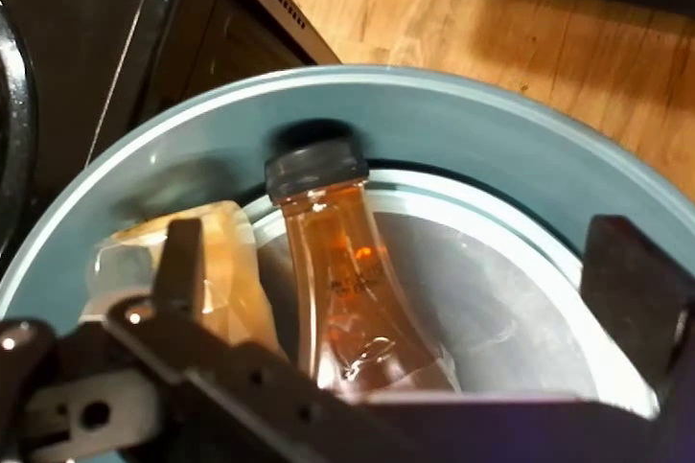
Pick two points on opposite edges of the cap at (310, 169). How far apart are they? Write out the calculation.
True size ≈ 3.9 cm
Edges: (266, 182), (362, 155)
Size in pixels = sqrt((362 - 266)^2 + (182 - 155)^2) = 100 px
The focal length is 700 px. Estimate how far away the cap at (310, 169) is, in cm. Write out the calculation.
Depth = focal length * true size / size in pixels = 700 * 3.9 / 100 = 27.3 cm
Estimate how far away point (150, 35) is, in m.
0.341
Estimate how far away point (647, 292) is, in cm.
13.4
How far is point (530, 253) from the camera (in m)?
0.286
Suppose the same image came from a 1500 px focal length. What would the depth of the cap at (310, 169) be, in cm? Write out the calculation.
Depth = focal length * true size / size in pixels = 1500 * 3.9 / 100 = 58.5 cm
